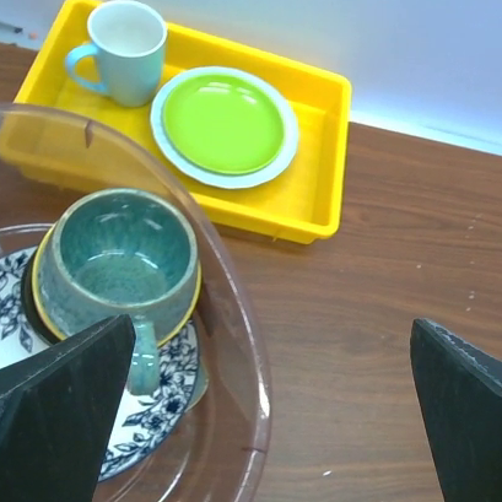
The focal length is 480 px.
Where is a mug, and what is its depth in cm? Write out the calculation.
Position in the image: (125, 30)
Opposite edges: (102, 93), (143, 3)
Apparent size = √((143 − 102)² + (93 − 3)²) = 99 px
Real size ≈ 11.4 cm
Depth = focal length × real size / apparent size = 480 × 11.4 / 99 = 55.3 cm
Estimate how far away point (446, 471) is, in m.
0.12
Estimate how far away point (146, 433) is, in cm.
39.5
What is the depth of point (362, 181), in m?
0.66
